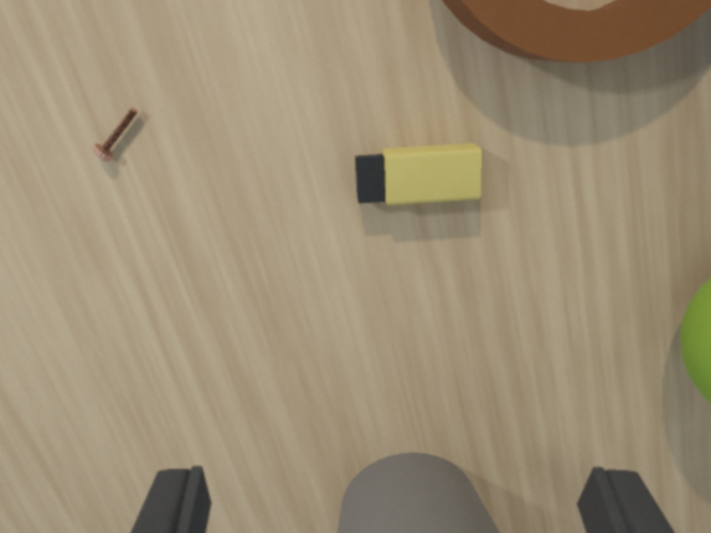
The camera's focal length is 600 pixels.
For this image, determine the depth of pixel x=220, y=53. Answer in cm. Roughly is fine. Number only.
21
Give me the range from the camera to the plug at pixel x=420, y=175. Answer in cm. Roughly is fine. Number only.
21
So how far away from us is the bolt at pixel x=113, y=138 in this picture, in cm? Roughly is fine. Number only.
21
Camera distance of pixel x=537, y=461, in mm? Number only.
269
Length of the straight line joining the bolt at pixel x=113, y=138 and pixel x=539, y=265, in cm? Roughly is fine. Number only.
17
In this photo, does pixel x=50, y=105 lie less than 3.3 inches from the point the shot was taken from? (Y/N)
N
